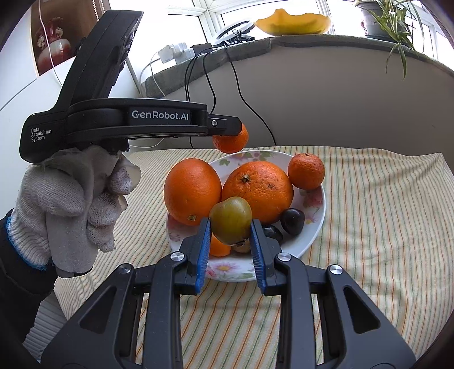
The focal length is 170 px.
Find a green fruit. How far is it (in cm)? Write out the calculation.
Pixel: (230, 217)
Edges: (223, 201), (241, 241)
Apparent size = sqrt((241 - 223)**2 + (241 - 201)**2) = 44 px
Physical size ~ 2.9 cm
Distance = focal length * physical size / apparent size = 170 * 2.9 / 44 = 11.2 cm
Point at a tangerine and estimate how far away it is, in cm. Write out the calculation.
Pixel: (193, 188)
Edges: (171, 216), (210, 165)
Apparent size = sqrt((210 - 171)**2 + (216 - 165)**2) = 64 px
Physical size ~ 6.5 cm
Distance = focal length * physical size / apparent size = 170 * 6.5 / 64 = 17.3 cm
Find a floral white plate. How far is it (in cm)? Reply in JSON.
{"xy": [235, 267], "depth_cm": 13.7}
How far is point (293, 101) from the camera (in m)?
0.352
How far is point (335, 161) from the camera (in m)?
0.225
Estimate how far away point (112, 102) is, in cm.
6.4
